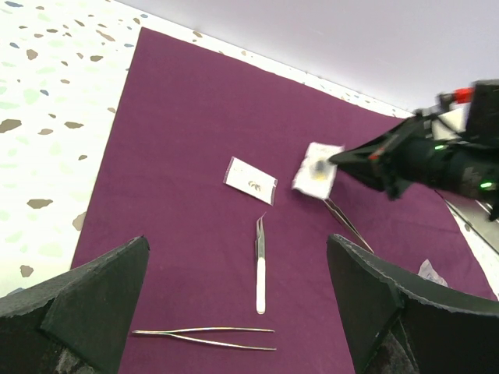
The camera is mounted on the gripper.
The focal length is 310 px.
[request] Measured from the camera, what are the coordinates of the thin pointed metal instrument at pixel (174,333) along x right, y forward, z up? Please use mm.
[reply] (-70, 265, -126)
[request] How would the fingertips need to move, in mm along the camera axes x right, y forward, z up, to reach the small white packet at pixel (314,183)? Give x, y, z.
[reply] (92, 277, 33)
